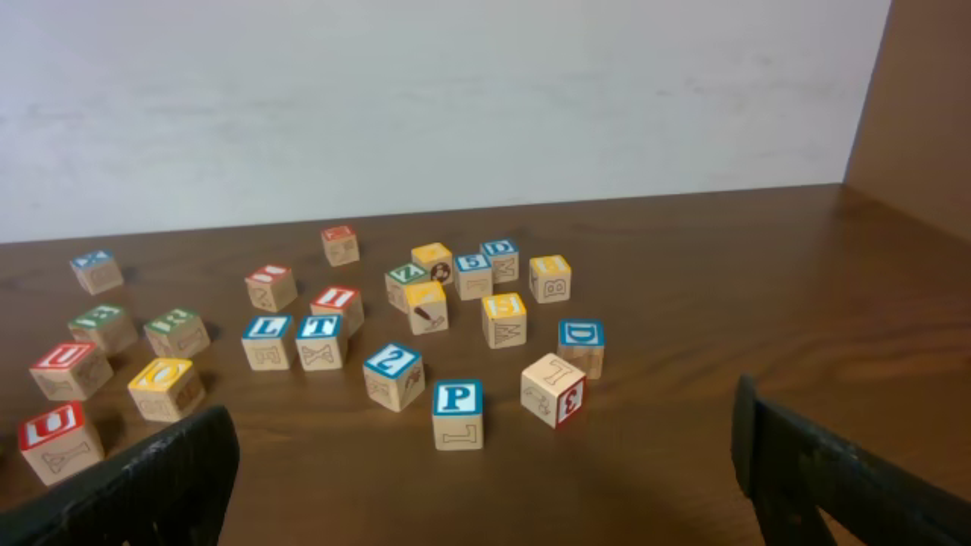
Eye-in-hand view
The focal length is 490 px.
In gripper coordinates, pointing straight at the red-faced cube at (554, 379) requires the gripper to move down.
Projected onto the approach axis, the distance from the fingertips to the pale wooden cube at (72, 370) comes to 20.4 centimeters.
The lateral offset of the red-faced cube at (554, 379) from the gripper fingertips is 4.5 centimeters to the right.
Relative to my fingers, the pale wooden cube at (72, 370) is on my left.
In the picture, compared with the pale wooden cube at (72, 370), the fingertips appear lower.
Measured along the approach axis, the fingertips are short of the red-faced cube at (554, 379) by 18.2 centimeters.
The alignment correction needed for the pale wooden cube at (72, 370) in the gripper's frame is 28.5 centimeters to the left and 13.2 centimeters down.
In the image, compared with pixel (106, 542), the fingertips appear higher.
